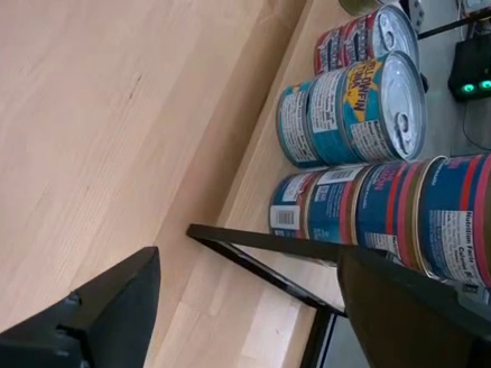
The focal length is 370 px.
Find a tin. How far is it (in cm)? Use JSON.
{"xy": [479, 219], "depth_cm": 19.6}
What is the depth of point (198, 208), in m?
0.327
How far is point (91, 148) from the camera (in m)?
0.267
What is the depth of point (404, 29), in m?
0.348
